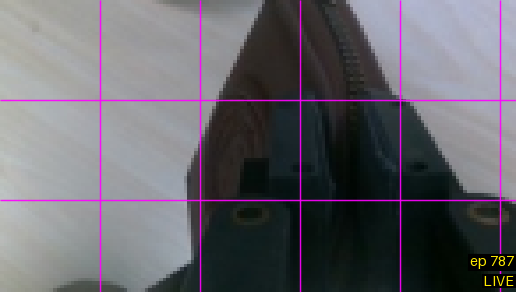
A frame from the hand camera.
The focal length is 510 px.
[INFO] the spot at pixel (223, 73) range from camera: 26.0 cm.
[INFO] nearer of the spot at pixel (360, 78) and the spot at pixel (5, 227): The spot at pixel (360, 78).
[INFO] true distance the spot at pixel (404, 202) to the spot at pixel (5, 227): 28.1 cm.
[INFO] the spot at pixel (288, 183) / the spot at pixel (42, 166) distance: 24.4 cm.
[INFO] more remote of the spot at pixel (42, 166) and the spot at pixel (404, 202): The spot at pixel (42, 166).
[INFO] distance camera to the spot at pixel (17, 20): 27.3 cm.
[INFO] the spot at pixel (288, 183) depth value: 7.9 cm.
